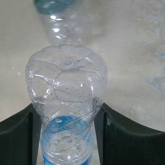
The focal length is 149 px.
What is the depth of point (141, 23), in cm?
19.2
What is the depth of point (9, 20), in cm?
30.9
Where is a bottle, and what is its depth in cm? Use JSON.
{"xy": [67, 82], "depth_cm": 11.0}
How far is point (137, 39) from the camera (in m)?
0.20
